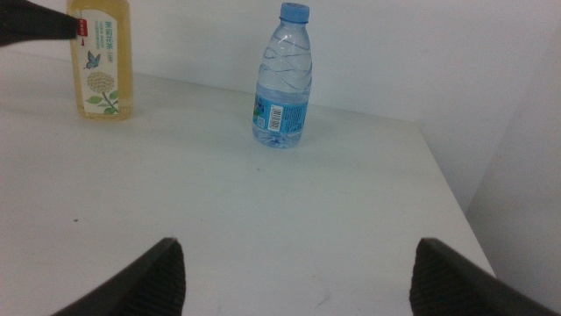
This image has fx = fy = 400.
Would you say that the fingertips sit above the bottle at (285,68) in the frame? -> no
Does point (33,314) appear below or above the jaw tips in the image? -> below
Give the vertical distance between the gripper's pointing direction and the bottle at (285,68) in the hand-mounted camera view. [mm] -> up: 10
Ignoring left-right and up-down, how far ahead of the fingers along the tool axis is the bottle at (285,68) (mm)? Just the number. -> 352
